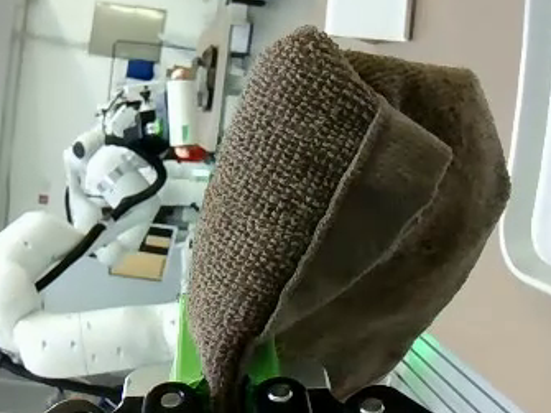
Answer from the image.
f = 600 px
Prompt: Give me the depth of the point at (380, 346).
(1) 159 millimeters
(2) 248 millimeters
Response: 1

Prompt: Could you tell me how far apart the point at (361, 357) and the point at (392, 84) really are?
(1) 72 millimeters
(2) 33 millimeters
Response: 1

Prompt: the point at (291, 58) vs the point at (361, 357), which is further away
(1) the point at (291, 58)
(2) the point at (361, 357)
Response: 2

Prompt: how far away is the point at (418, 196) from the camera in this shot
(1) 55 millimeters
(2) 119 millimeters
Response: 2

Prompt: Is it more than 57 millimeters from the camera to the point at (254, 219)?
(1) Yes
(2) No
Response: 1

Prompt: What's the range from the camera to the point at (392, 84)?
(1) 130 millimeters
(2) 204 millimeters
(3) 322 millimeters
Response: 1

